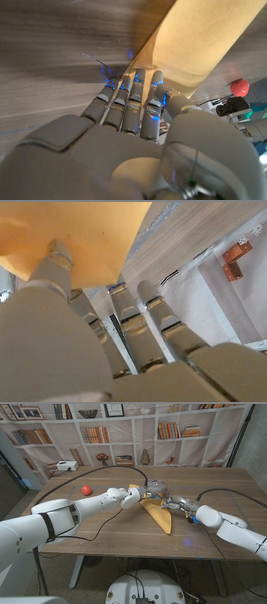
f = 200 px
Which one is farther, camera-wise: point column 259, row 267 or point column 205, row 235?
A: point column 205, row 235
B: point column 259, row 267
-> B
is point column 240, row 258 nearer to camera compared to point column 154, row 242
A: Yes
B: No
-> B
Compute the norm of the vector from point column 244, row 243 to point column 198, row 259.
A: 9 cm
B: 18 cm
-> A
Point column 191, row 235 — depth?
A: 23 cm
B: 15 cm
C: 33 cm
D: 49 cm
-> C
